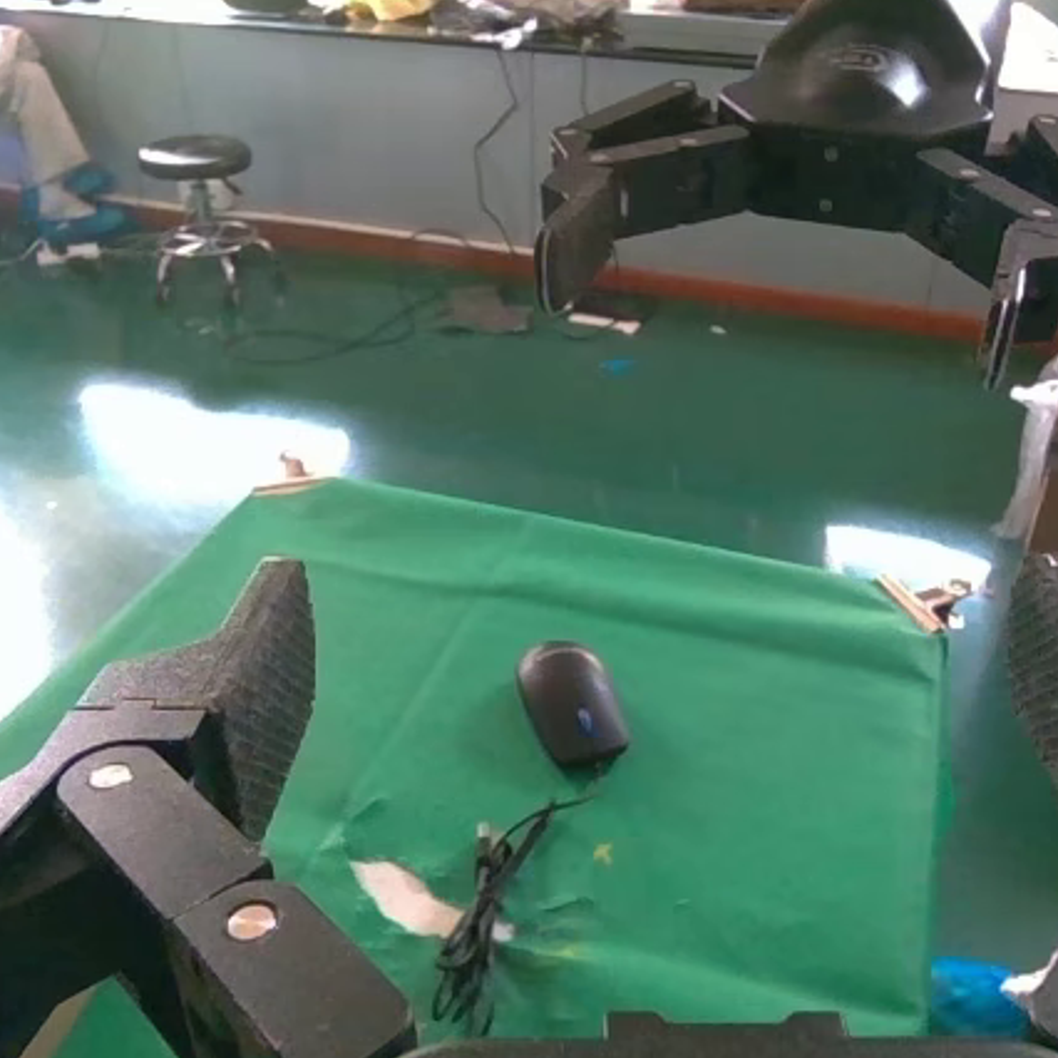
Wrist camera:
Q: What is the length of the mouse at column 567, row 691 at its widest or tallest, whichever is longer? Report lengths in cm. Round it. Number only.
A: 9
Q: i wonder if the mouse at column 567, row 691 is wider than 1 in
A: yes
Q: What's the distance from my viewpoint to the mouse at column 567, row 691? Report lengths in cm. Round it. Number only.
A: 71
